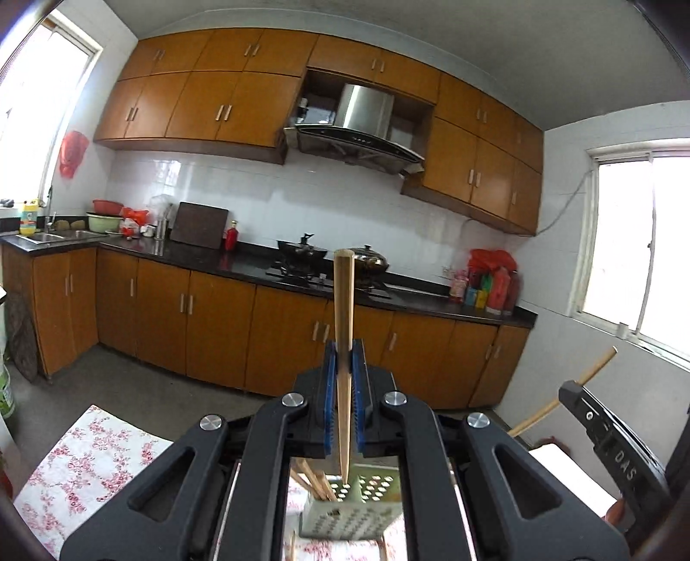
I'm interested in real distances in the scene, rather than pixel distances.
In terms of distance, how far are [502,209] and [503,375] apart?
48.83 inches

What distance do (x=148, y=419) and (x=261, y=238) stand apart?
1.393m

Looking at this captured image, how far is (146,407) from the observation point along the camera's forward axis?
1.008m

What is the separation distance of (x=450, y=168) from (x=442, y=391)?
4.879ft

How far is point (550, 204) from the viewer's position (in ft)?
5.215

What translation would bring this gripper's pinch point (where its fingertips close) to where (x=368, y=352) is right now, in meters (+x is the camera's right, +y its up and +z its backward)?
(0.135, -0.374, -1.338)

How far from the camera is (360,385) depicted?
0.089m

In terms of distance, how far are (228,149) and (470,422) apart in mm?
1867

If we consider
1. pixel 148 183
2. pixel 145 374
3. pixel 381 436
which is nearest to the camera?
pixel 381 436

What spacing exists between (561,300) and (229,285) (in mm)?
2127

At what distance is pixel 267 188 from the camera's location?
176.8cm

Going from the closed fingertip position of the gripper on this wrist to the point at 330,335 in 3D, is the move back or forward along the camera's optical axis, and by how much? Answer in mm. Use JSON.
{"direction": "forward", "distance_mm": 1287}

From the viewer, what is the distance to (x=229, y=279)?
1.282 metres

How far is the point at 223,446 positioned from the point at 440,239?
214.3 cm

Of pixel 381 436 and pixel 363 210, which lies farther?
pixel 363 210

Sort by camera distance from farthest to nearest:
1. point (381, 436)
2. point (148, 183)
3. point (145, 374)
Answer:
point (148, 183) > point (145, 374) > point (381, 436)

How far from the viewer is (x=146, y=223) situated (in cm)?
158.0

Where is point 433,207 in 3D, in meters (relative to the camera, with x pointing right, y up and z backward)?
(0.699, 0.575, -1.960)

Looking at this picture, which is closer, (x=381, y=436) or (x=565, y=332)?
(x=381, y=436)

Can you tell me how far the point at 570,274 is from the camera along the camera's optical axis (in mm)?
1359

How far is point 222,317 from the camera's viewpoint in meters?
1.313

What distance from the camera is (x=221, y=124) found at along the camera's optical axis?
1299 millimetres

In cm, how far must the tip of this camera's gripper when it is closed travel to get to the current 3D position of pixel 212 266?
138.4

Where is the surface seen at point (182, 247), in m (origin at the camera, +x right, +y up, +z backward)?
(-1.077, 0.220, -1.528)

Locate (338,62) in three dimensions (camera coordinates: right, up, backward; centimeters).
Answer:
(-3.6, 142.9, -131.3)

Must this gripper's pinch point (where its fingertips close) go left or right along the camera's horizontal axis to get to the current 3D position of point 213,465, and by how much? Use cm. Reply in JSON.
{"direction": "left", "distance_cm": 3.5}
